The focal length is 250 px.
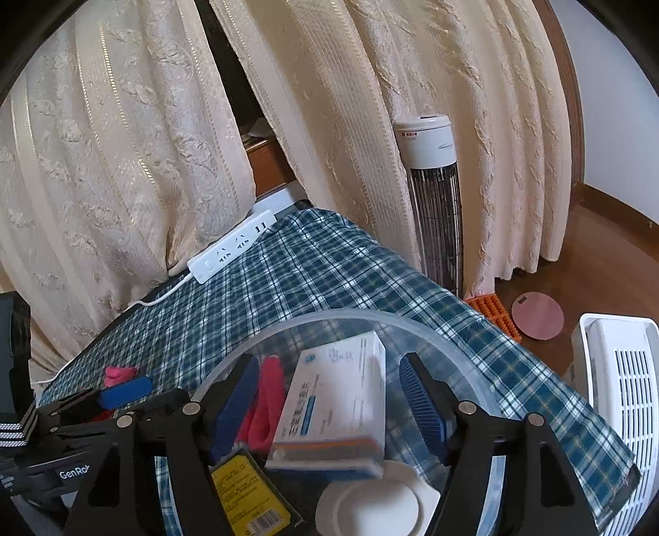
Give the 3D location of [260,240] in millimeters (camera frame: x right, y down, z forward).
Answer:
(-130, -92, 447)

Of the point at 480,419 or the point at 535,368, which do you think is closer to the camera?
the point at 480,419

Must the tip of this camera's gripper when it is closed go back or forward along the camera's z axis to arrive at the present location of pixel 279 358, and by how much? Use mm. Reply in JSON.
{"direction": "forward", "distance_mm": 74}

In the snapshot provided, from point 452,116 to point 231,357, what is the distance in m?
0.736

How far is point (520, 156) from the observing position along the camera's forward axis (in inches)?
24.33

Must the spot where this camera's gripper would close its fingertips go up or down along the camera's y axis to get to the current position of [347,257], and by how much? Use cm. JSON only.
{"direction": "up", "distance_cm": 7.7}

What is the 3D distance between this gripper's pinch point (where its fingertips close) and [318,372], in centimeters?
4.4

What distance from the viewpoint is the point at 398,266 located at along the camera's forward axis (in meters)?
0.263

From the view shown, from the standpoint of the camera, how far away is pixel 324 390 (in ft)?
0.498

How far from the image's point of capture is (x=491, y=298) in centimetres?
89.1

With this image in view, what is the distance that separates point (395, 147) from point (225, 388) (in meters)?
0.434

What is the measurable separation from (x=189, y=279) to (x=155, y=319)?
10.7 centimetres

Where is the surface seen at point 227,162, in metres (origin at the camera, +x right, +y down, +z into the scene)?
(-0.167, -0.206, 0.346)

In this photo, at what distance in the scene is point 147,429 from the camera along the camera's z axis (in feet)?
0.196

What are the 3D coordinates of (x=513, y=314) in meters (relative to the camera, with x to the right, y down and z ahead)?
(0.802, 0.107, 0.904)

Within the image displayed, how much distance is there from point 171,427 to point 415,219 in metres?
0.533

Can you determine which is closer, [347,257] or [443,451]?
[443,451]

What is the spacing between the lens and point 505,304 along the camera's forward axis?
0.953m

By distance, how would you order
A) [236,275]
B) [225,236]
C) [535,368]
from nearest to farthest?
[535,368] < [236,275] < [225,236]

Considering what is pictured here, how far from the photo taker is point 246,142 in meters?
0.459

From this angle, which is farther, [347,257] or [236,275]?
[236,275]

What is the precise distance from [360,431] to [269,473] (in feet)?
0.204

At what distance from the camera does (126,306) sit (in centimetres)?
48.1

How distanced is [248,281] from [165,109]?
0.313 metres

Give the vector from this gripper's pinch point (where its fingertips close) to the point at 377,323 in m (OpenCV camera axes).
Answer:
(0.032, -0.012, 0.052)

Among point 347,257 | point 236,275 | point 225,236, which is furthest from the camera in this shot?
point 225,236

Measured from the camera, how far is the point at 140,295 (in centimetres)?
48.1
